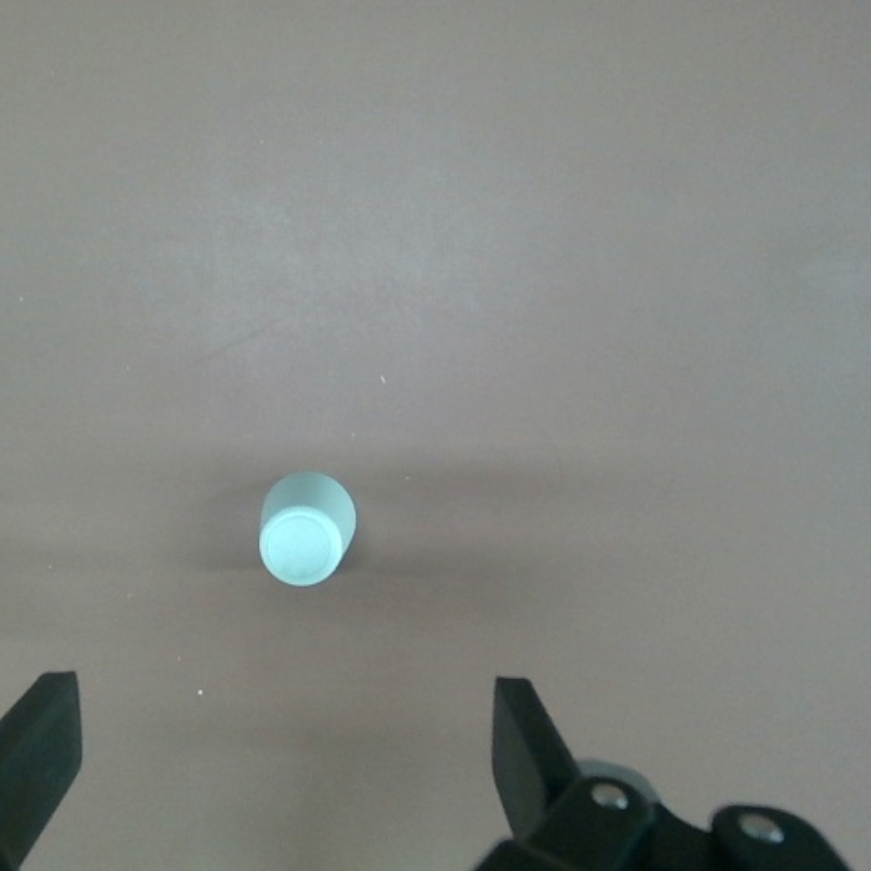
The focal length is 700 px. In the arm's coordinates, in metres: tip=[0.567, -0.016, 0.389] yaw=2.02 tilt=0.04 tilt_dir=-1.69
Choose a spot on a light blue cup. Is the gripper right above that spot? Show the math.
Light blue cup: at (309, 512)
Where the gripper would land: (337, 466)
Gap right in the picture ≈ -0.018 m
Gap up in the picture ≈ -0.020 m
Picture right, in the arm's axes = (cos(yaw), sin(yaw)) = (cos(2.02), sin(2.02)) = (-0.434, 0.901)
Picture up, in the arm's axes = (-sin(yaw), cos(yaw)) = (-0.901, -0.434)
Move = gap right · picture right + gap up · picture up = -0.018 · (-0.434, 0.901) + (-0.020) · (-0.901, -0.434) = (0.026, -0.008) m
Target = tip + move = (0.567, -0.016) + (0.026, -0.008) = (0.593, -0.024) m
Distance to move = √(0.026² + (-0.008)²) = 0.027 m
Lined up (within 0.02 m)? 0.027 ≥ 0.02, so no
